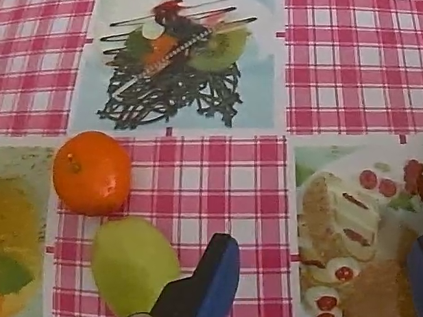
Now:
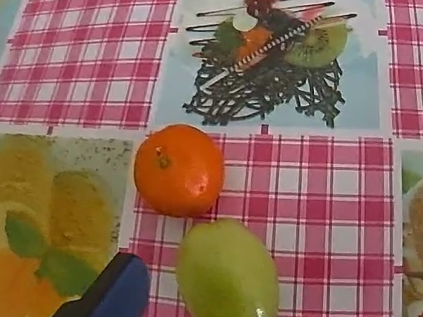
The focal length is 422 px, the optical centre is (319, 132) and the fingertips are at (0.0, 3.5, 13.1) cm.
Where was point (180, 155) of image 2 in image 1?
[90, 159]
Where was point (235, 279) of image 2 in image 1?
[138, 271]
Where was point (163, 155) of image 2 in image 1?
[74, 160]
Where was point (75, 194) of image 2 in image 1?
[6, 199]
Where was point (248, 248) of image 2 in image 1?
[150, 242]
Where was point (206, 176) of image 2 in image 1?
[114, 178]
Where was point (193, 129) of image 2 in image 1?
[102, 134]
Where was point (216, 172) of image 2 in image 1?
[123, 174]
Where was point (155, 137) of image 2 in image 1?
[69, 144]
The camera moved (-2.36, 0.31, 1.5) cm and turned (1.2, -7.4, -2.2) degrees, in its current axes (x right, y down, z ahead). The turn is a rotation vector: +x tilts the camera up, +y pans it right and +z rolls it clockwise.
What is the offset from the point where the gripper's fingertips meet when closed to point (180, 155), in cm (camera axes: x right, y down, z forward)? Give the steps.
Same point in image 1: (90, 159)
Lens distortion: too large to triangulate
Estimated depth ≈ 16.0 cm
Right of the camera ≈ -5.5 cm
Down from the camera ≈ 0.9 cm
Offset = (right, down, depth) - fingertips = (-5.5, 0.9, 16.0) - (0.0, 3.5, 13.1) = (-5.5, -2.6, 2.9) cm
Between the fingers? no
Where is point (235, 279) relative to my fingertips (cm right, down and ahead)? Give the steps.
Same point in image 1: (138, 271)
Lens distortion: too large to triangulate
Estimated depth ≈ 14.1 cm
Right of the camera ≈ -3.0 cm
Down from the camera ≈ 5.2 cm
Offset = (right, down, depth) - fingertips = (-3.0, 5.2, 14.1) - (0.0, 3.5, 13.1) = (-3.0, 1.7, 1.0) cm
Between the fingers? no
